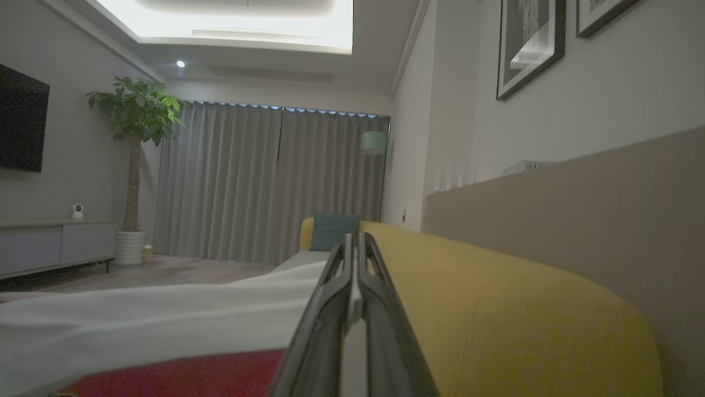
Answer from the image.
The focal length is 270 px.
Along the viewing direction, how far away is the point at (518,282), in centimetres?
about 35.4cm
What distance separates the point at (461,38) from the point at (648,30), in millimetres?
about 1230mm
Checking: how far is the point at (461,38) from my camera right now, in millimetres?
about 1658mm
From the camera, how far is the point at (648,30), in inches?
about 24.4in
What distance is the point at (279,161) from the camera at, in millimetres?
about 3545mm
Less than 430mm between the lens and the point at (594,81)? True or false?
false
